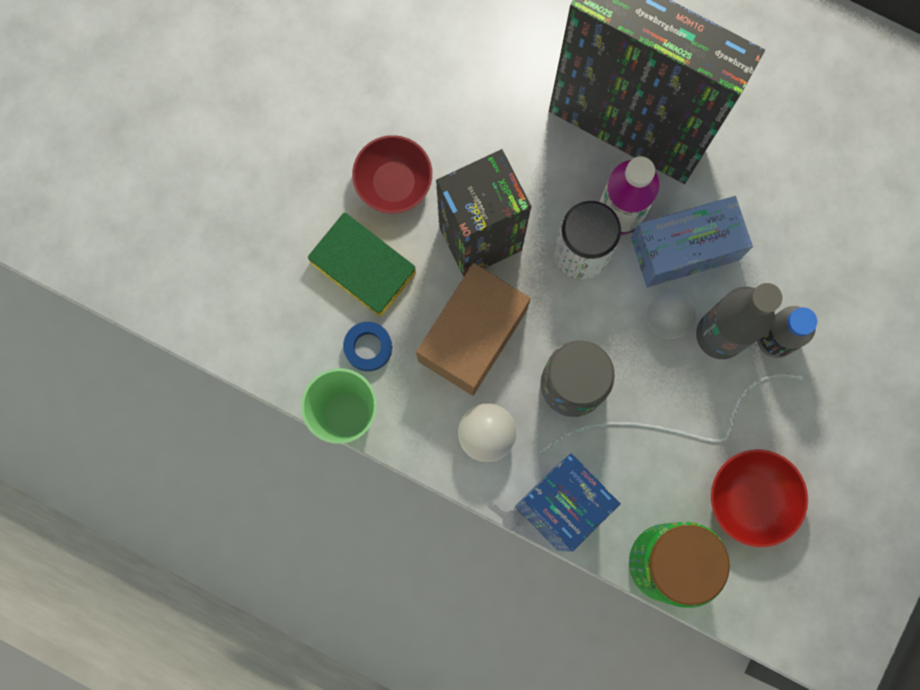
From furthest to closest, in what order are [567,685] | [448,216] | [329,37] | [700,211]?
[567,685], [329,37], [700,211], [448,216]

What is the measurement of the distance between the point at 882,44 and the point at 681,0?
0.252 metres

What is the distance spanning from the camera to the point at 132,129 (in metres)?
1.555

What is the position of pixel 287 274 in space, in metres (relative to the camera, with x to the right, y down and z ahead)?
(-0.205, -0.084, 1.528)

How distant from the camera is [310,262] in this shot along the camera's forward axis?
152.1 cm

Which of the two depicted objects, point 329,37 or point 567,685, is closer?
point 329,37

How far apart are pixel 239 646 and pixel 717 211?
865 mm

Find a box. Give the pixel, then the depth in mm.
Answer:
(650, 78), 1311 mm

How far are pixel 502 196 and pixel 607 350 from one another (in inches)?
10.90

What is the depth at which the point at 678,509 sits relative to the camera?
1485 mm

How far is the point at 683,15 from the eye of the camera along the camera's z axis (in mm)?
1248

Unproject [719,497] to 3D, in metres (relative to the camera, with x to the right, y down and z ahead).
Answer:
(0.298, 0.175, 1.475)

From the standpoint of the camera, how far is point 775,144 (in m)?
1.552

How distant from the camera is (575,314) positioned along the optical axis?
4.988ft

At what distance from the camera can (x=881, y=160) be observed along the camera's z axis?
1.549m

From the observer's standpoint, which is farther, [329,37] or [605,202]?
[329,37]

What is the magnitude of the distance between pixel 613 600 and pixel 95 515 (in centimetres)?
86.9

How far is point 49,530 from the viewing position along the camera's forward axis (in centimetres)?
188.1

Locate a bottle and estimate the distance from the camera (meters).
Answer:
(632,191), 1.391 meters
